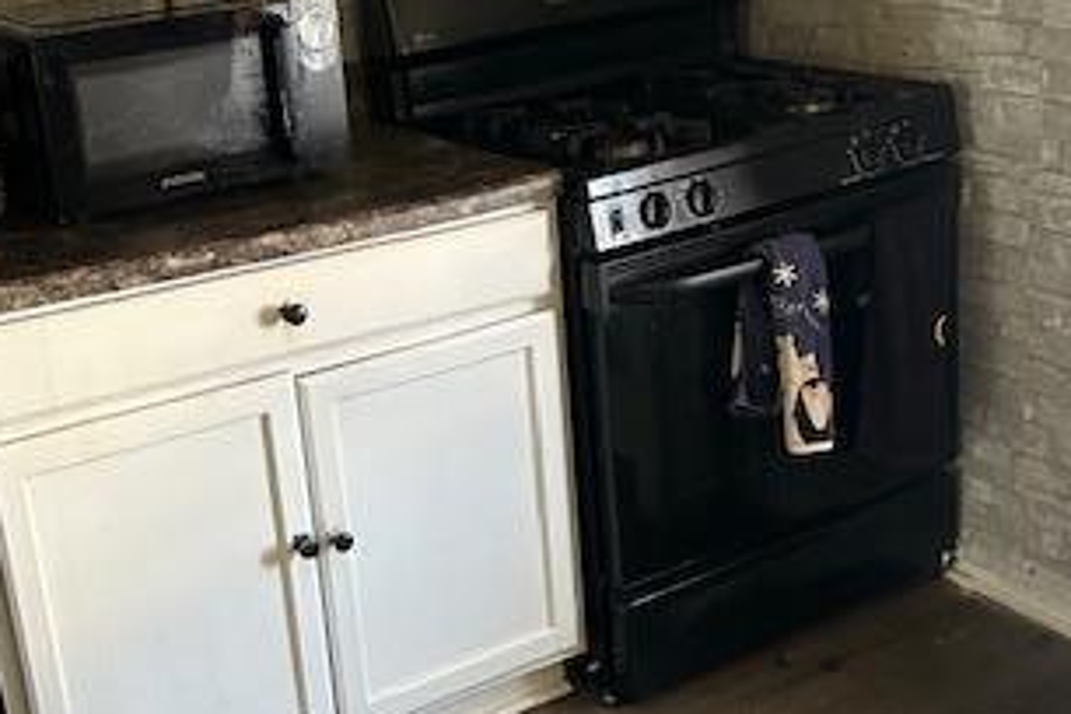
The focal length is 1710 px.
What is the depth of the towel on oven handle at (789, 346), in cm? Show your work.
Endpoints: (782, 236), (792, 458)
True size ≈ 35.4 cm
Size in pixels = √((792 - 782)² + (458 - 236)²) = 222 px
Depth = focal length · true size / size in pixels = 1710 · 35.4 / 222 = 272.7 cm
